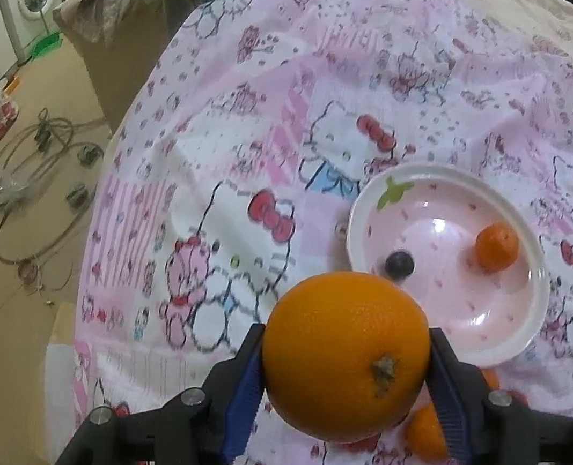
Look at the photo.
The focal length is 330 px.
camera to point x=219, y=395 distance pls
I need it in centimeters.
Close to 7.9 cm.
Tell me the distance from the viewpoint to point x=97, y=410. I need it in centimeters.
About 6.9 cm.
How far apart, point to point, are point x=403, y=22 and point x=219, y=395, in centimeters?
Straight line: 55.5 cm.
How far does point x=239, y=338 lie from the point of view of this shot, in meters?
It's roughly 0.217 m from the lens.
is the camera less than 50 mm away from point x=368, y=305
no
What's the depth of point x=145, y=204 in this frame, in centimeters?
29.5 cm.
